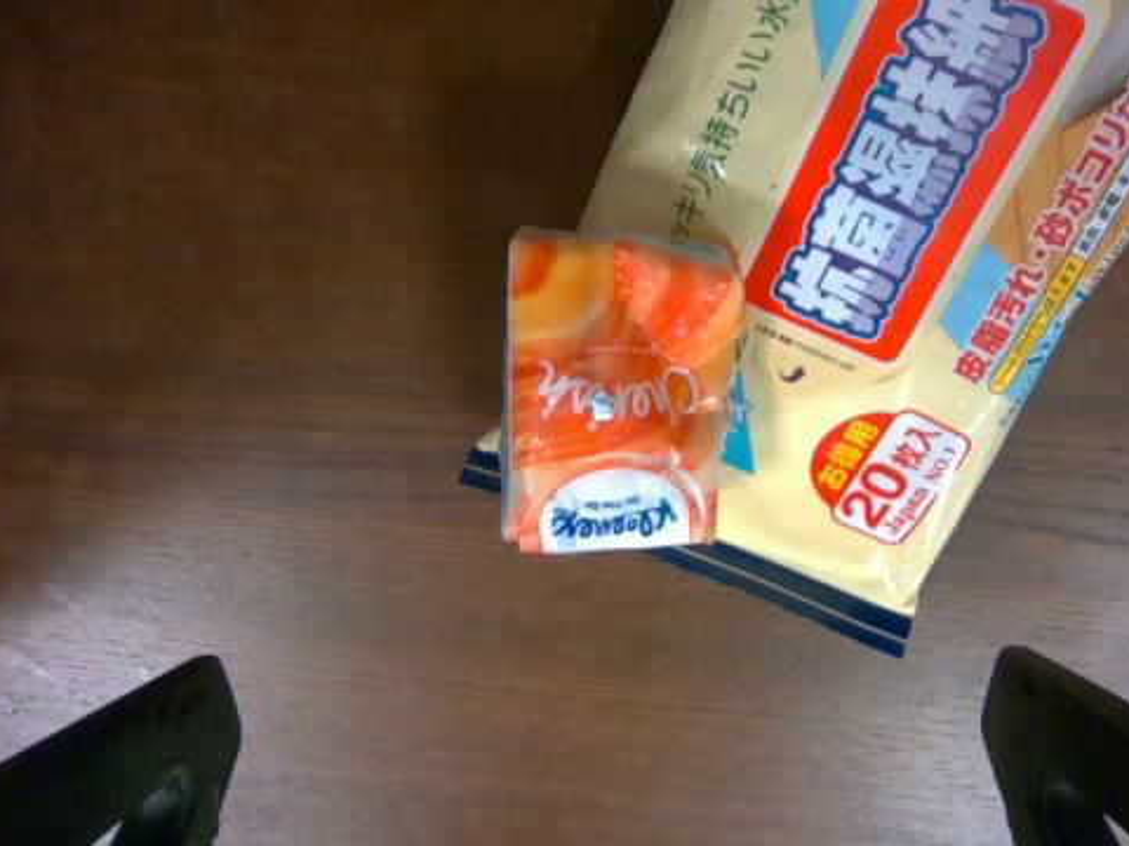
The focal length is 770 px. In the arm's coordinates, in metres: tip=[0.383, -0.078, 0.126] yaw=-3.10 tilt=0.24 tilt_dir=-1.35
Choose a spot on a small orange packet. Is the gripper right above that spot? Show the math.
Small orange packet: pixel (626, 304)
Where the gripper would land: (628, 489)
Error right in the picture: about 0.000 m
Error up in the picture: about 0.043 m
Picture right, in the arm's axes = (cos(yaw), sin(yaw)) = (cos(-3.10), sin(-3.10)) = (-0.999, -0.042)
Picture up, in the arm's axes = (-sin(yaw), cos(yaw)) = (0.042, -0.999)
Move = error right * picture right + error up * picture up = 0.000 * (-0.999, -0.042) + 0.043 * (0.042, -0.999) = (0.002, -0.043) m
New position = tip + move = (0.383, -0.078) + (0.002, -0.043) = (0.385, -0.121) m
Distance to move = sqrt(0.002^2 + (-0.043)^2) = 0.043 m
Lined up (within 0.02 m)? 0.043 >= 0.02, so no
